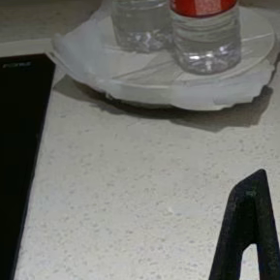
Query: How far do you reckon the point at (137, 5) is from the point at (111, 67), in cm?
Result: Around 6.6 centimeters
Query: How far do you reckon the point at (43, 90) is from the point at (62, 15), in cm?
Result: Around 14.5 centimeters
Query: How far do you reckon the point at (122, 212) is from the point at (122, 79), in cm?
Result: Around 16.2 centimeters
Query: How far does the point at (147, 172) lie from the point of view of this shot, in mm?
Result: Around 539 millimeters
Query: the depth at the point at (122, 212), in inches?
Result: Around 19.6 inches
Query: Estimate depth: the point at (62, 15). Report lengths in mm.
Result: Around 779 millimeters
